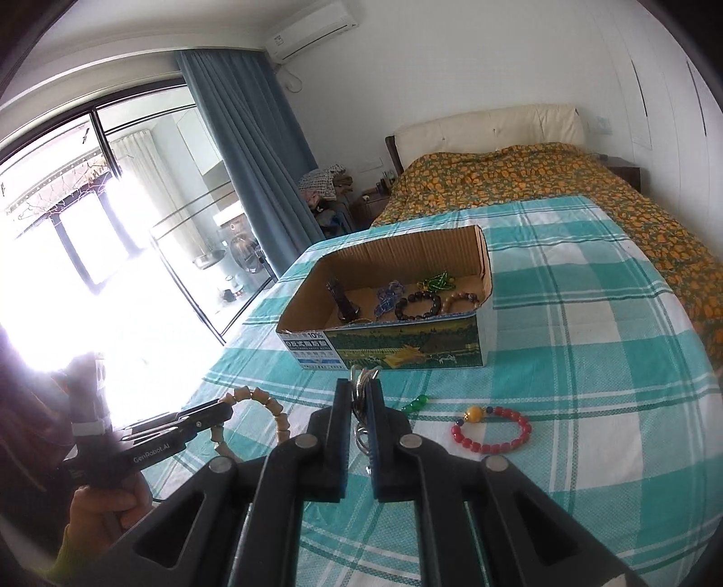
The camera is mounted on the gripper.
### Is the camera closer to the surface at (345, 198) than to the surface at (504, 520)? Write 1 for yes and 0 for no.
0

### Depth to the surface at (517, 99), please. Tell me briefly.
Looks like 1.46 meters.

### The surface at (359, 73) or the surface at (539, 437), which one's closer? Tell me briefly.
Pretty sure it's the surface at (539, 437).

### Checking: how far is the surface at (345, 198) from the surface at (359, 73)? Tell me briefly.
Straight line: 1.23 meters.

